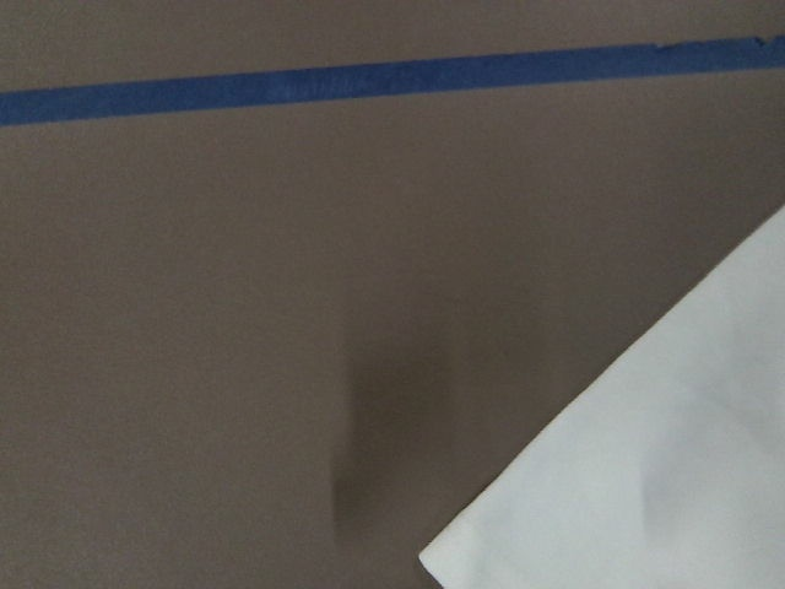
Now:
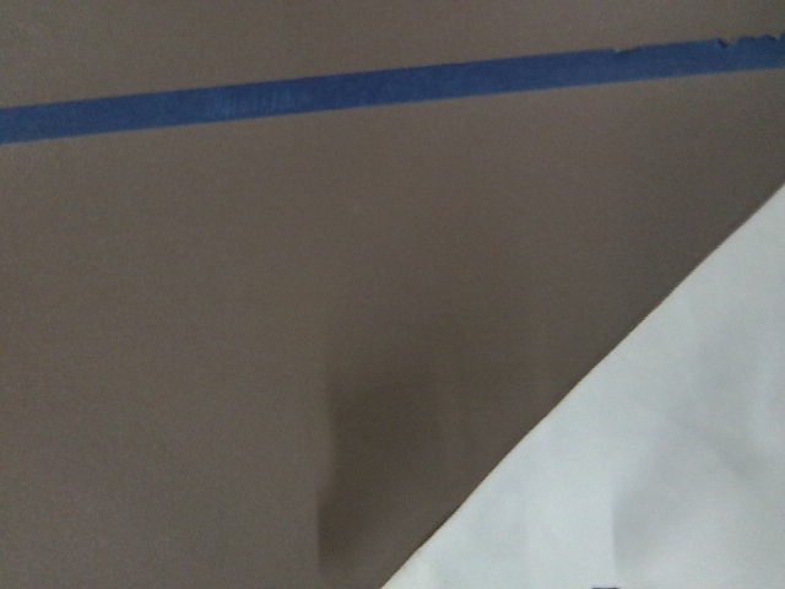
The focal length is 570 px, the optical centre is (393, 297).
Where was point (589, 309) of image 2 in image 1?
[628, 289]
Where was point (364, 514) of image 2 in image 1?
[410, 476]
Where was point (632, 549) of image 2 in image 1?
[664, 517]
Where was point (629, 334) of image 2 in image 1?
[666, 313]
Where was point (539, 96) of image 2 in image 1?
[584, 87]
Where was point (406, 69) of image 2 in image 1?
[460, 59]
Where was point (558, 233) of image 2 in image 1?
[600, 217]
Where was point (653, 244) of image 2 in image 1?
[690, 229]
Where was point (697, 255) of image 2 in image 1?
[732, 241]
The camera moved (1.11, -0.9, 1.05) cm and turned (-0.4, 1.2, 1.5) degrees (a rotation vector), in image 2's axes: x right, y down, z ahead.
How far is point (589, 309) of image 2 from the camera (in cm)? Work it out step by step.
Same point in image 1: (628, 289)
Lens distortion: small
Corrected for the turn = (628, 289) rotated by (0.4, -1.2, -1.5) degrees = (614, 279)
Shift in y = 279 - 309 = -30 px
Pixels from centre = 279 - 297 = -18 px
Depth = (focal length * move down - pixels from centre * move ahead) / shift = (570 * (-0.9) - (-18) * 1.05) / (-30) = (-513 - (-18.9)) / (-30) = -494.1 / (-30) = 16.5 cm
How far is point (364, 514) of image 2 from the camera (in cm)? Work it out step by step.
Same point in image 1: (410, 476)
Lens distortion: small
Corrected for the turn = (410, 476) rotated by (0.4, -1.2, -1.5) degrees = (403, 471)
Shift in y = 471 - 514 = -43 px
Pixels from centre = 471 - 297 = 174 px
Depth = (focal length * move down - pixels from centre * move ahead) / shift = (570 * (-0.9) - 174 * 1.05) / (-43) = (-513 - 182.7) / (-43) = -695.7 / (-43) = 16.2 cm
